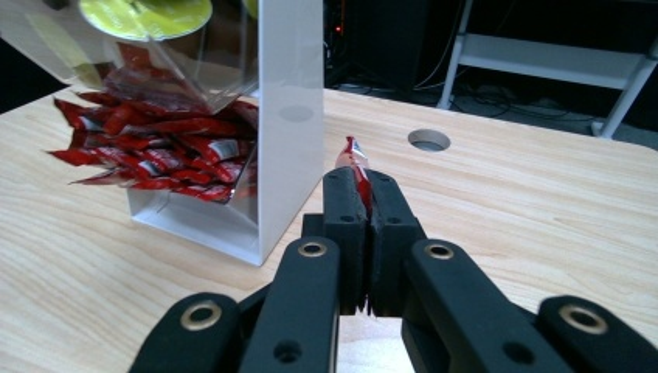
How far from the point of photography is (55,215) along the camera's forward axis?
12.24 inches

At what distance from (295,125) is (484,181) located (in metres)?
0.207

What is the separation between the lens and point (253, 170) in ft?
0.754

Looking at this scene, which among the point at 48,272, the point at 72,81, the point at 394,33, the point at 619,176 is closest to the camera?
the point at 72,81

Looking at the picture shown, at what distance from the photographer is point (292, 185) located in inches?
11.06

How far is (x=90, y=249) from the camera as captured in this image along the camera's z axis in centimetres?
27.9

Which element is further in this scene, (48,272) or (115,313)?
(48,272)

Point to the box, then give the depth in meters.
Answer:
(290,117), 0.248 meters

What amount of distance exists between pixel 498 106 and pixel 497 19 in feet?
1.417

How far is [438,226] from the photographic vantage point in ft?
0.970

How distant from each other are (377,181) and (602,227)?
11.68 inches

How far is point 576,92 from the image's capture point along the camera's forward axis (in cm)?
178.7

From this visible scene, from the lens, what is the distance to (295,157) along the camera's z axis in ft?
0.900

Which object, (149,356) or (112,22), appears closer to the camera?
(149,356)

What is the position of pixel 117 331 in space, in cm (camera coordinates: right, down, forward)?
(-14.1, 9.7, 22.4)

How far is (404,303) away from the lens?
0.262ft

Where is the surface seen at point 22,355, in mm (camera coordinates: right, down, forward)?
(-194, 107, 213)

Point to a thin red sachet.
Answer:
(353, 159)

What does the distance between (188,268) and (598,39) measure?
197.4 cm
